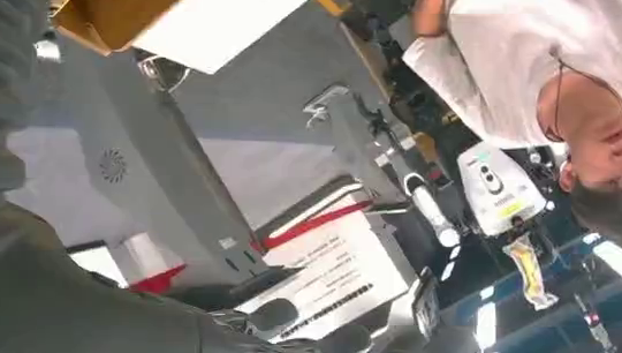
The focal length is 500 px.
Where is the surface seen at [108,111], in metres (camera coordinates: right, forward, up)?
(-0.540, 1.420, 0.172)

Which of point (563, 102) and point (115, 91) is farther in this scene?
point (115, 91)

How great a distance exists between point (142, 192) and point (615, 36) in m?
1.198

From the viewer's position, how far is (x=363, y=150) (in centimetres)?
356.3

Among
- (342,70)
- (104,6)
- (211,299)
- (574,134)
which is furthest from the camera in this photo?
(342,70)

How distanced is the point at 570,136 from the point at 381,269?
6140 mm

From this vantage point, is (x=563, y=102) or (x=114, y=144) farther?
(x=114, y=144)

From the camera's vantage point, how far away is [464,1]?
102.5 centimetres

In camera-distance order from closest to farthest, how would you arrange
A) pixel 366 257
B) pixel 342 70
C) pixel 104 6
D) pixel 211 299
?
pixel 104 6 → pixel 211 299 → pixel 342 70 → pixel 366 257

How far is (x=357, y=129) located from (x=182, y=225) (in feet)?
7.635

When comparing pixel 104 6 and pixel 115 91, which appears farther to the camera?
pixel 115 91

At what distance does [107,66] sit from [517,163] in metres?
1.554

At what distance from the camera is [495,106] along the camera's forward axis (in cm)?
102.4

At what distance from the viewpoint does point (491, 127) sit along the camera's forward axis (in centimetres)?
105.0

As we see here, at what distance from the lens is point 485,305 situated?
5196 mm

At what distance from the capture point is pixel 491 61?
3.340ft

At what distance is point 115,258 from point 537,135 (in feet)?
11.270

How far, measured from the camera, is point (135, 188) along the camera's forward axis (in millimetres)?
1433

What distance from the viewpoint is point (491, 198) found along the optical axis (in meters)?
1.986

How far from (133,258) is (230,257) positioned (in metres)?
2.786

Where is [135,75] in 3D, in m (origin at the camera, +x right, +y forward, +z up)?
(-0.521, 1.580, 0.298)

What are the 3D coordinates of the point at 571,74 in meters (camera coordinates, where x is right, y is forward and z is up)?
(0.514, 0.951, 0.201)

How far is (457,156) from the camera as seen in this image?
2043mm
